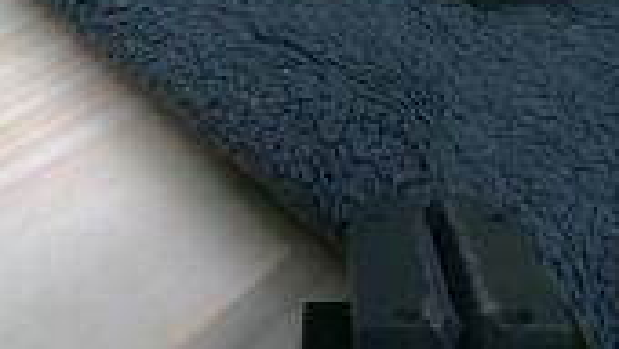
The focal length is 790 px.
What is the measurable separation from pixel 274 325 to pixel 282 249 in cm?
1.3

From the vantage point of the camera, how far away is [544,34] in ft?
0.502

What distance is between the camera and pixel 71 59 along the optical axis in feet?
0.452

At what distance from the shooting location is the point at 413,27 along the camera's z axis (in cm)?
14.4

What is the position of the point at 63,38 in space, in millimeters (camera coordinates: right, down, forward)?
(-42, -23, 139)

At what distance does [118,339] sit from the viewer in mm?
117

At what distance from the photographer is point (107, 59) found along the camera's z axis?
135 mm

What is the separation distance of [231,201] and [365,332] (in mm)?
53

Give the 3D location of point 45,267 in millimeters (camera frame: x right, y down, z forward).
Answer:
(-40, 14, 122)

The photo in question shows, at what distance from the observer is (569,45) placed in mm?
152

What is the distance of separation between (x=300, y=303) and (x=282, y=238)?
0.013 m

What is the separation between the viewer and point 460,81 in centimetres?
13.7

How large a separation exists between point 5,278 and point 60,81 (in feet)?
0.120

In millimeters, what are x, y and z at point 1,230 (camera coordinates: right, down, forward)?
(-47, 9, 124)

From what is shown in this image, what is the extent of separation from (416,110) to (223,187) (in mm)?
33

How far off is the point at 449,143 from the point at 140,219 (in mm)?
51

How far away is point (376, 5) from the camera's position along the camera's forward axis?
146mm

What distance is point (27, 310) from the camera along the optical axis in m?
0.118
